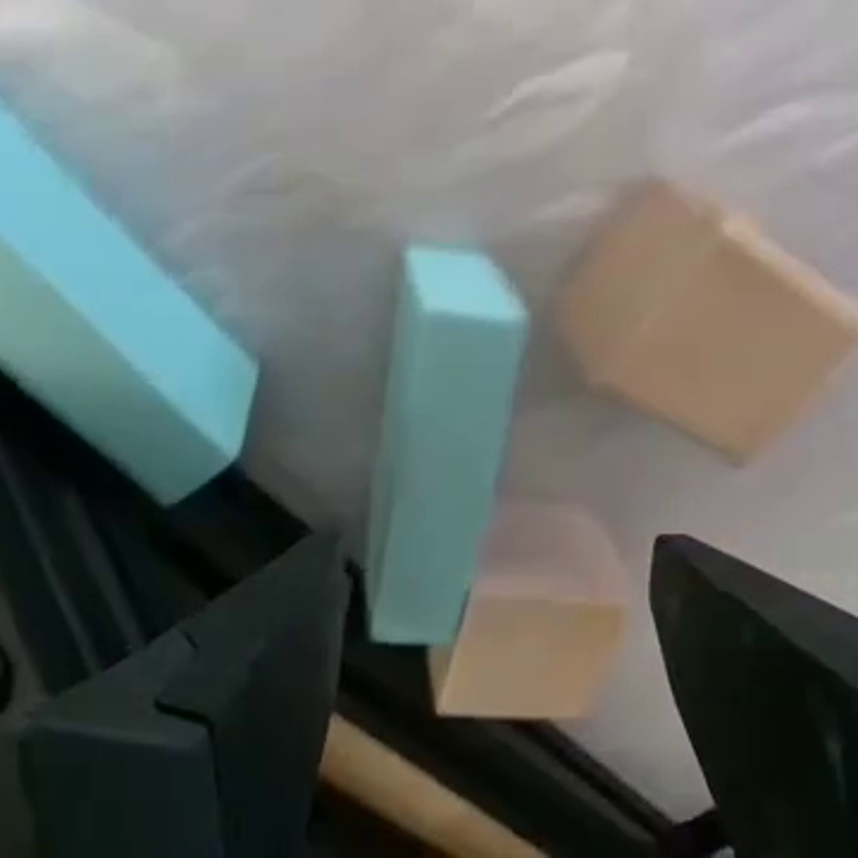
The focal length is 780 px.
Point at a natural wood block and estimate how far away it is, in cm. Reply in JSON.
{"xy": [709, 322], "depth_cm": 11.1}
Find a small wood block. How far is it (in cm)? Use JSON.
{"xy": [530, 642], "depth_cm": 13.2}
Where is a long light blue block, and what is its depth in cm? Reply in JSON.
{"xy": [17, 272], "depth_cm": 9.5}
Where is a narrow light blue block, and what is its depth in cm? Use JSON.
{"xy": [434, 442], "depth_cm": 11.3}
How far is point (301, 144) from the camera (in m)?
0.120
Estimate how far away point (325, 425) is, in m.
0.147
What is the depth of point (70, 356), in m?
0.101
